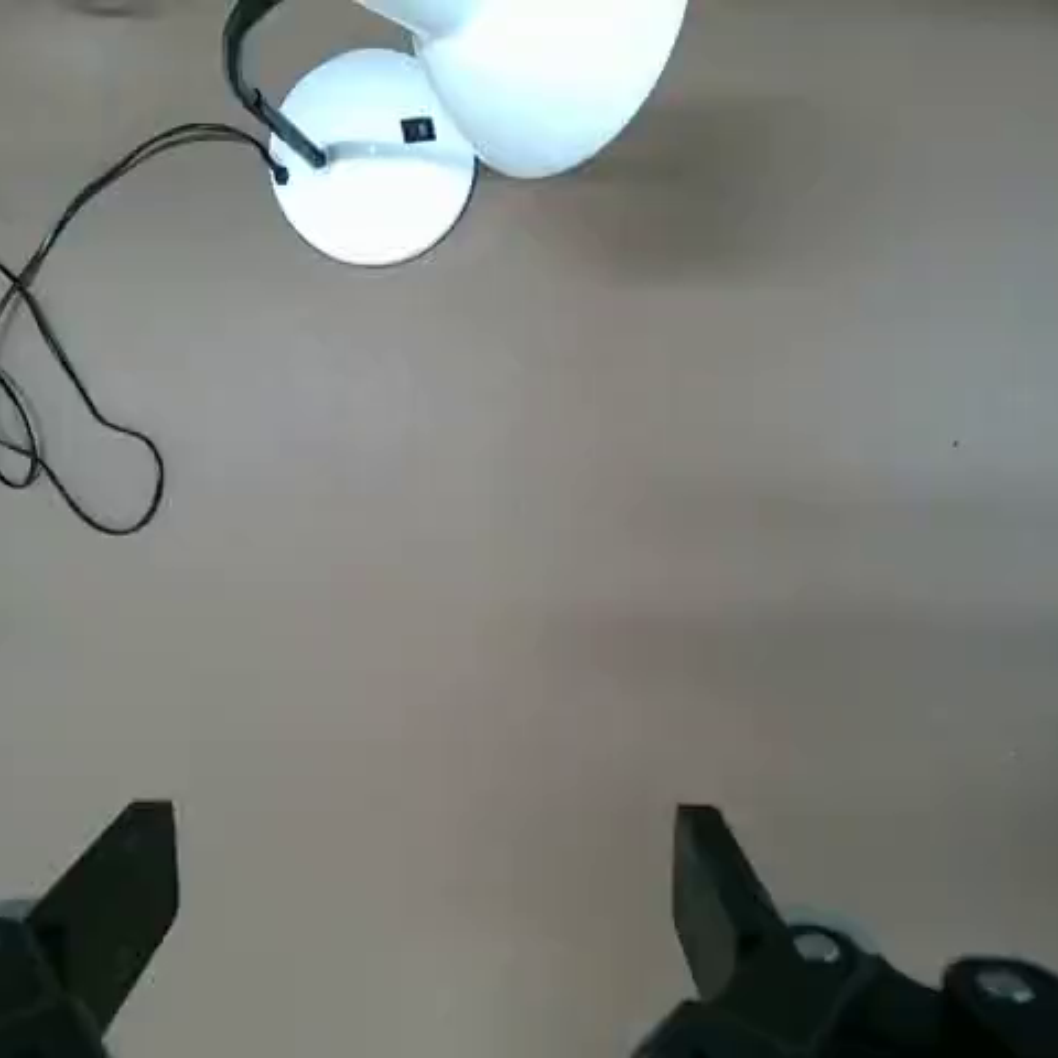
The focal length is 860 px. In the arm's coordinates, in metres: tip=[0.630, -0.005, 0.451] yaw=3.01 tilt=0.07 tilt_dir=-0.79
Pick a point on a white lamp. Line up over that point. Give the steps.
White lamp: pixel (523, 87)
Going straight down, the gripper lands at: (510, 559)
Error right in the image ≈ 0.014 m
Error up in the image ≈ 0.199 m
Image right, in the arm's axes = (cos(yaw), sin(yaw)) = (cos(3.01), sin(3.01)) = (-0.991, 0.131)
Image up, in the arm's axes = (-sin(yaw), cos(yaw)) = (-0.131, -0.991)
Move = error right × image right + error up × image up = 0.014 × (-0.991, 0.131) + 0.199 × (-0.131, -0.991) = (-0.040, -0.195) m
New position = tip + move = (0.630, -0.005) + (-0.040, -0.195) = (0.590, -0.200) m
Distance to move = √((-0.040)² + (-0.195)²) = 0.199 m
Already lined up (within 0.02 m)? 0.199 ≥ 0.02, so no
